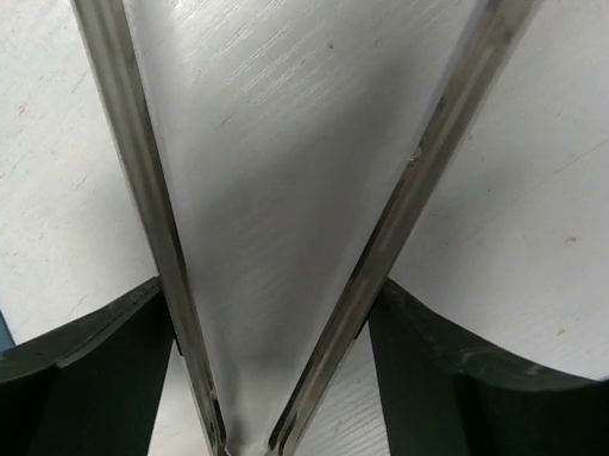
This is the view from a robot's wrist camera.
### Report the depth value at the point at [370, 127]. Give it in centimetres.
Approx. 12 centimeters

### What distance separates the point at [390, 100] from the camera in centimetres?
Approx. 12 centimeters

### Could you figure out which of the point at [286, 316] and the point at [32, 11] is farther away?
The point at [286, 316]

